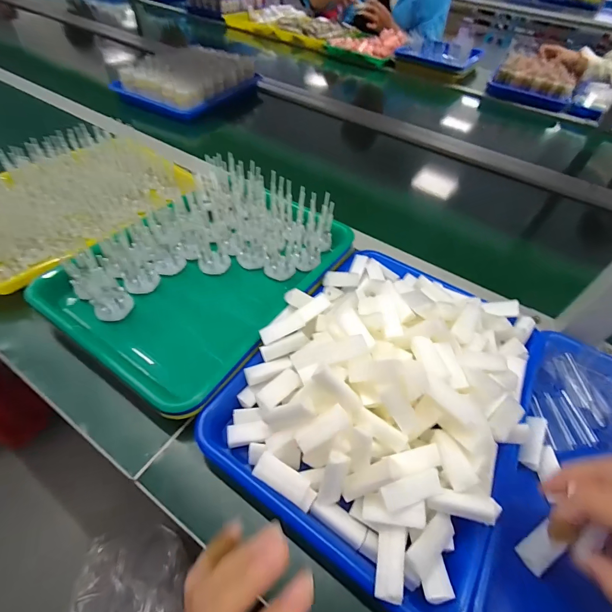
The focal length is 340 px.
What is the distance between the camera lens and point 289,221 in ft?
1.54

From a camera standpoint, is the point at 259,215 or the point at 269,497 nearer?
the point at 269,497

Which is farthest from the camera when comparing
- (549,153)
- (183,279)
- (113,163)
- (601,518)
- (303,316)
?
(549,153)

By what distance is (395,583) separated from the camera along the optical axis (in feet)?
0.76

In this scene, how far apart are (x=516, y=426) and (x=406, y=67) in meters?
1.18

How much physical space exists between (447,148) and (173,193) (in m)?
0.60

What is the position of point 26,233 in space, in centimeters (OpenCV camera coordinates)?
(-36.0, -9.3, 44.2)

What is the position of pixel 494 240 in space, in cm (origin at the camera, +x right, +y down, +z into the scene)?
(71.6, -25.0, 130.7)

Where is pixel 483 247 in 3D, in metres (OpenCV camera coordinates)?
(0.690, -0.227, 1.336)

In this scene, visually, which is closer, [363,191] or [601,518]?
[601,518]

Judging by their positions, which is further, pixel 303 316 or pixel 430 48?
pixel 430 48

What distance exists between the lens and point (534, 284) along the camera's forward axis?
126.5 cm

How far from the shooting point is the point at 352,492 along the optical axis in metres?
0.27

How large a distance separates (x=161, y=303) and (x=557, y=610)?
1.504 feet

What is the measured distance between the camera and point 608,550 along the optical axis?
232 millimetres

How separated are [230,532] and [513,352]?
0.31 m

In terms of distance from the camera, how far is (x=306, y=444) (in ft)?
0.92

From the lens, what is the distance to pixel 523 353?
0.36 m

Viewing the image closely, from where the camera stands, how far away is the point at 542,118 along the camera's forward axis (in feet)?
3.36

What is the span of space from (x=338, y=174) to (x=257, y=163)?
301 millimetres

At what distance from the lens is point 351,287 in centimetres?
43.1

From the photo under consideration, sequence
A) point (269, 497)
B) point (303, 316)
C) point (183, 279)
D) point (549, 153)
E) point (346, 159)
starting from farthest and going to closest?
point (346, 159)
point (549, 153)
point (183, 279)
point (303, 316)
point (269, 497)

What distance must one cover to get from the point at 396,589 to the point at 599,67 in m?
1.58
